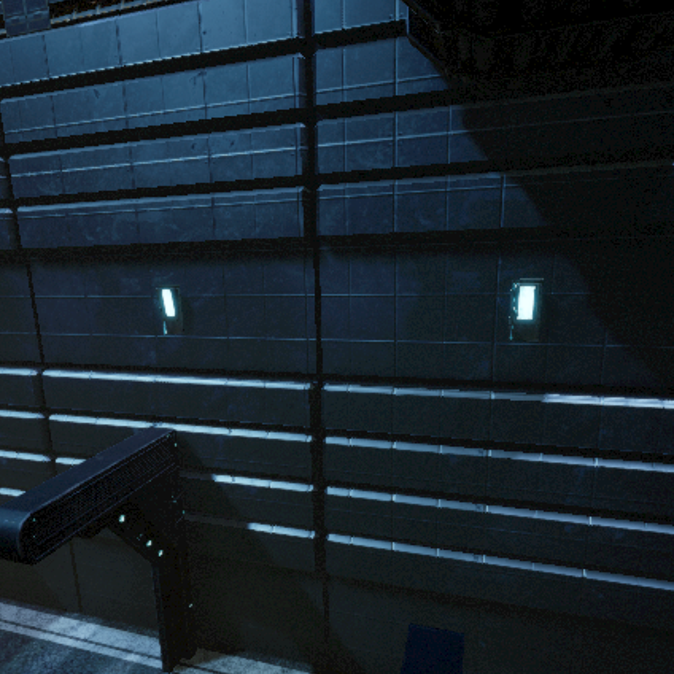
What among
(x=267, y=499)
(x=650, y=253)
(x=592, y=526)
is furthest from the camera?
(x=267, y=499)

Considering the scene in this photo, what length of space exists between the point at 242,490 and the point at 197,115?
6.49 m

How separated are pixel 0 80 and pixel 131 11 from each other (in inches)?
106

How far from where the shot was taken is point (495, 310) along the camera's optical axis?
7857 mm

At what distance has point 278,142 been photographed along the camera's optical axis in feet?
26.6

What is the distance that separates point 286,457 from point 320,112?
5633 mm

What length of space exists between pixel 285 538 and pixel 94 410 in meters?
4.55

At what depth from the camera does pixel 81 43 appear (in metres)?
8.70

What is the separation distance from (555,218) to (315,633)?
8507 mm

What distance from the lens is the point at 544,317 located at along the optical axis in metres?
7.69

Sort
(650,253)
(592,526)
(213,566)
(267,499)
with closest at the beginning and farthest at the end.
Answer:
1. (650,253)
2. (592,526)
3. (267,499)
4. (213,566)

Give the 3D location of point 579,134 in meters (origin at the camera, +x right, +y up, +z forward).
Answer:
(3.15, 2.62, 7.07)

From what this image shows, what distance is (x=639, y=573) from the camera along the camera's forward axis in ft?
25.4

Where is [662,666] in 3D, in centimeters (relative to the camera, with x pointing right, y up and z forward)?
(518, -530, 799)

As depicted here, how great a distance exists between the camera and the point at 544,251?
24.8 feet

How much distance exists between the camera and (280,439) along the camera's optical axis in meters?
8.88

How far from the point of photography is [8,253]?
9883 millimetres

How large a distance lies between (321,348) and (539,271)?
3.63m

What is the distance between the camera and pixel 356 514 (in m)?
8.72

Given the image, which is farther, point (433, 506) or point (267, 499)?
point (267, 499)

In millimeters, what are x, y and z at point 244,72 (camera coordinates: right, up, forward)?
(-1448, 4011, 8083)

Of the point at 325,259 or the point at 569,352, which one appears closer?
the point at 569,352
